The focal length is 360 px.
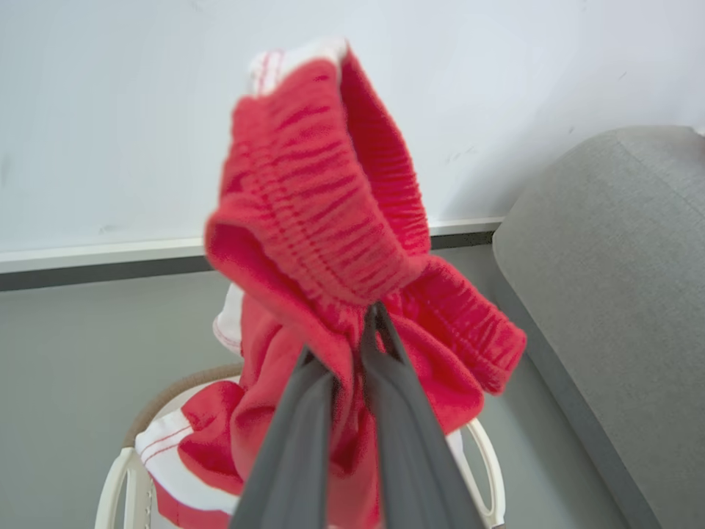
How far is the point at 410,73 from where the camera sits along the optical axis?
1.441 feet

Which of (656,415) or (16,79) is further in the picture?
(656,415)

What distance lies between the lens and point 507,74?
479mm

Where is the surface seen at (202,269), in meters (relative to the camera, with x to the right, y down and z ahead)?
(-0.239, 0.008, 0.567)

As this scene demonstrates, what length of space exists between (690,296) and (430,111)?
355 mm

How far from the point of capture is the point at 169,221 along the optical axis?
49.0 centimetres

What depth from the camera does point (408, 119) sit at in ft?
1.591

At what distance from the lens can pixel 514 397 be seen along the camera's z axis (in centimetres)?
53.6

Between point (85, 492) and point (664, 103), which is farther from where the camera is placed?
point (664, 103)

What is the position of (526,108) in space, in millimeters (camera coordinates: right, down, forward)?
(254, -228, 532)

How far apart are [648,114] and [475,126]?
0.353m

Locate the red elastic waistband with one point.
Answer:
[322,192]

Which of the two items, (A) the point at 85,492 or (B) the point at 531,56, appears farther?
(B) the point at 531,56

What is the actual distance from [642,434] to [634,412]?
2.4 cm

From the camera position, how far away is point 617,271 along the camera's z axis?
1.302ft

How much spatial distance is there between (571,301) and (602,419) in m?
0.145

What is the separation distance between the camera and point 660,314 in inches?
14.08

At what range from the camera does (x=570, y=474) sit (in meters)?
0.470
